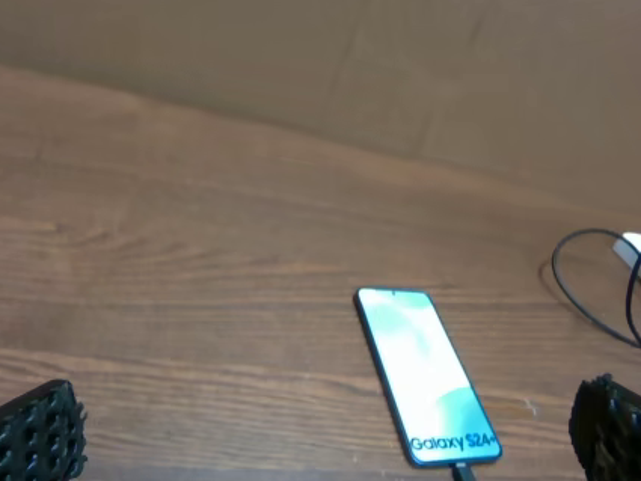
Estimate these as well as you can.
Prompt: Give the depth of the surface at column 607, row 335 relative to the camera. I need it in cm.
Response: About 51.7 cm.

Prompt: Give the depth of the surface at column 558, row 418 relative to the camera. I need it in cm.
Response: About 40.5 cm.

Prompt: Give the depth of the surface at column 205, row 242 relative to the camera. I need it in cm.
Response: About 43.0 cm.

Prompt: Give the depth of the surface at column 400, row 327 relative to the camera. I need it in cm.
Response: About 41.3 cm.

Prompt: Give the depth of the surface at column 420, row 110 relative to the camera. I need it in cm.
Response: About 65.6 cm.

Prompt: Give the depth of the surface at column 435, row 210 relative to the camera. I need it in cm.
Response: About 60.3 cm.

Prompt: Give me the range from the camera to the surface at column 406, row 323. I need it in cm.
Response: About 42.0 cm.

